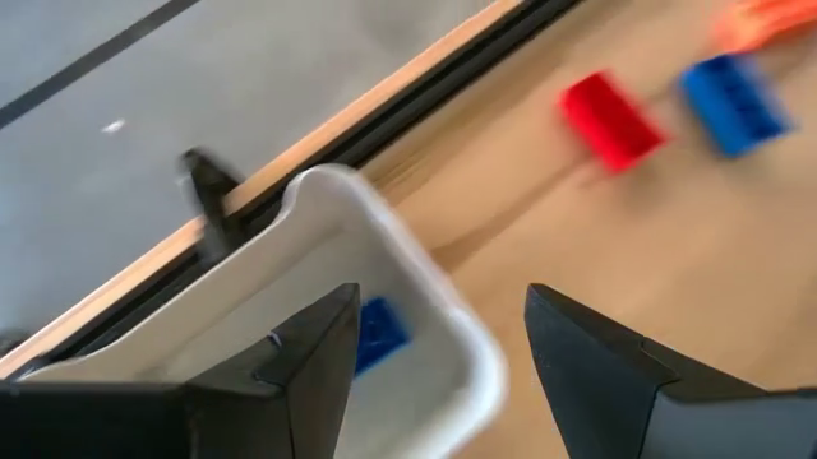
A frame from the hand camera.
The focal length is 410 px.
Query: If fog creeps into the image from the bottom edge, which of the orange block located at (749, 23) or the blue block located at (733, 103) is swallowed first?
Result: the blue block
Query: If you read the image row by row starting at the bottom edge, which of the blue block located at (733, 103) or the orange block located at (749, 23) comes up first?
Result: the blue block
Query: For a narrow frame that holds only half the photo, left or right, which half should go in so the blue block located at (733, 103) is included?
Result: right
Query: Measuring x from the photo's centre, increasing to the right, is the blue block located at (733, 103)'s horizontal error negative or positive?
Result: positive
